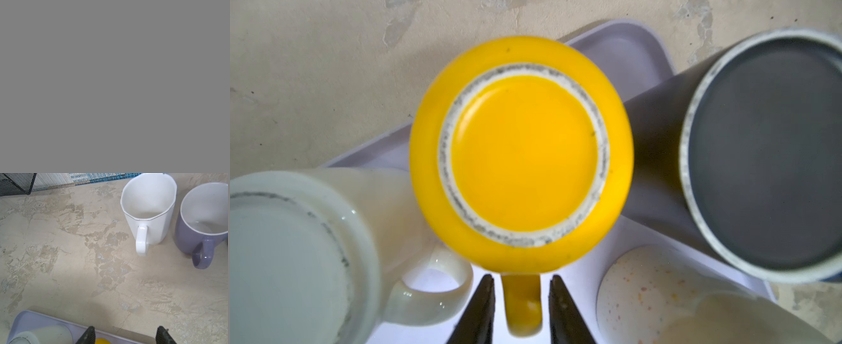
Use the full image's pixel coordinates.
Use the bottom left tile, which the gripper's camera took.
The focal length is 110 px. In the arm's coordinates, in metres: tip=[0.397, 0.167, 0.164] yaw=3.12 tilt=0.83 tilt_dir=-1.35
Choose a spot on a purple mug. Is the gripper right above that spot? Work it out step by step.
Purple mug: at (209, 224)
Going straight down, the gripper lands at: (142, 320)
Error right in the image ≈ 0.155 m
Error up in the image ≈ 0.182 m
Image right, in the arm's axes = (cos(yaw), sin(yaw)) = (cos(3.12), sin(3.12)) = (-1.000, 0.022)
Image up, in the arm's axes = (-sin(yaw), cos(yaw)) = (-0.022, -1.000)
Move = error right × image right + error up × image up = 0.155 × (-1.000, 0.022) + 0.182 × (-0.022, -1.000) = (-0.159, -0.179) m
New position = tip + move = (0.397, 0.167) + (-0.159, -0.179) = (0.238, -0.012) m
Length of the move = √((-0.159)² + (-0.179)²) = 0.239 m
Lined up (within 0.02 m)? 0.239 ≥ 0.02, so no
